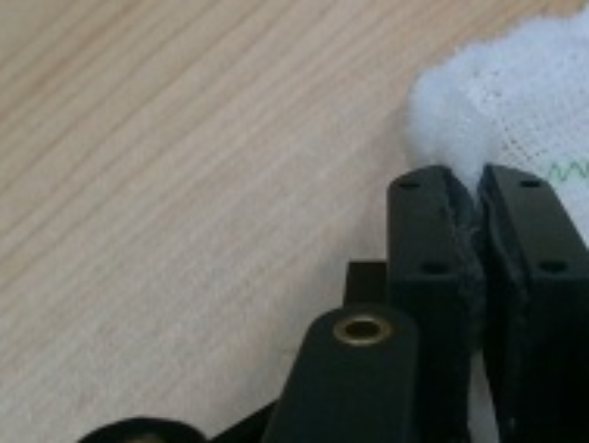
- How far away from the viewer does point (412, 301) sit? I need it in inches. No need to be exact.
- 3 in from the camera.
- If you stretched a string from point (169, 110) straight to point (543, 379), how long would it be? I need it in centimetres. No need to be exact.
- ~9 cm
